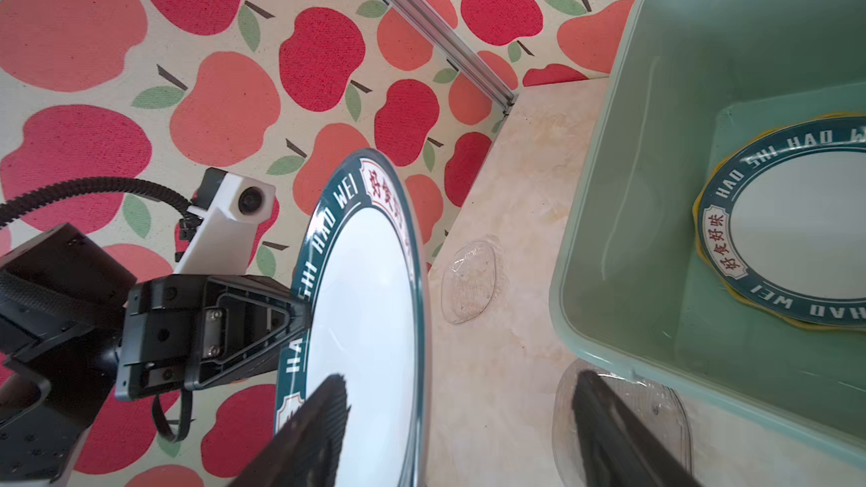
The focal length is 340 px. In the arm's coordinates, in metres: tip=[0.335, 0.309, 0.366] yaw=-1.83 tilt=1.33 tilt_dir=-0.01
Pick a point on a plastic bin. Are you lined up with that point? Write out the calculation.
Plastic bin: at (782, 29)
Going straight down, the gripper lands at: (763, 485)
Offset right in the picture ≈ 0.206 m
Offset up in the picture ≈ 0.311 m
Picture right, in the arm's axes = (cos(yaw), sin(yaw)) = (cos(-1.83), sin(-1.83)) = (-0.256, -0.967)
Picture up, in the arm's axes = (-sin(yaw), cos(yaw)) = (0.967, -0.256)
Move = offset right · picture right + offset up · picture up = 0.206 · (-0.256, -0.967) + 0.311 · (0.967, -0.256) = (0.248, -0.279) m
New position = tip + move = (0.335, 0.309) + (0.248, -0.279) = (0.583, 0.030) m
Length of the move = √(0.248² + (-0.279)²) = 0.373 m
Lined up (within 0.02 m)? 0.373 ≥ 0.02, so no
